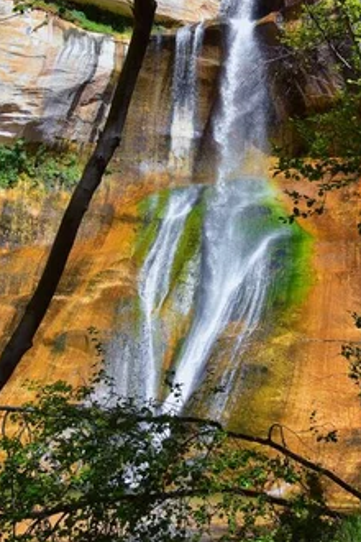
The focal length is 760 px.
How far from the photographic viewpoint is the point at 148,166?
864 inches

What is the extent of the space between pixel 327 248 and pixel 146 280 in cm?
400

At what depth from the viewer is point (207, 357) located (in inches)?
566

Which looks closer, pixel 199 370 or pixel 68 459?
pixel 68 459

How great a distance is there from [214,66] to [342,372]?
42.8 feet

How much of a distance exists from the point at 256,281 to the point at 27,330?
1281cm

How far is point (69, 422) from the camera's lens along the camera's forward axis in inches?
203

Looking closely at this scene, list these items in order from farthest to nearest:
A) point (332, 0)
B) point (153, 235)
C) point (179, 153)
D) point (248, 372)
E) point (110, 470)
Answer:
point (179, 153)
point (153, 235)
point (248, 372)
point (332, 0)
point (110, 470)

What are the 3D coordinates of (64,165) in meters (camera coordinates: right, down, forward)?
(-3.34, -3.06, 21.82)

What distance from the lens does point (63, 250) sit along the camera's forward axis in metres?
3.47

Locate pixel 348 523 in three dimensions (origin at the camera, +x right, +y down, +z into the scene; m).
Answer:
(1.41, 2.08, 6.58)

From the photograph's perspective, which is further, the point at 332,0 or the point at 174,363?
the point at 174,363

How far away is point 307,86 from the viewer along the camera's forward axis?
848 inches

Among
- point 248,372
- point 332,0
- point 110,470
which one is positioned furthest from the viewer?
point 248,372

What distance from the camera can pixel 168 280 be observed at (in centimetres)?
1693

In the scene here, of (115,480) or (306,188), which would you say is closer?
(115,480)

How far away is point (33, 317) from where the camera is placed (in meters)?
3.52

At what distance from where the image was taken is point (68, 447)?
5026 mm

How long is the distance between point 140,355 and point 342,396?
4062 millimetres

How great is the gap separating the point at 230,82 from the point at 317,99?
3.26m

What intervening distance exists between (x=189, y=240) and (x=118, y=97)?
14.5 m

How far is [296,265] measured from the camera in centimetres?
1617

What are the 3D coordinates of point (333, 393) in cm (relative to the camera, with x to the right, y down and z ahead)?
(256, 201, 1288)
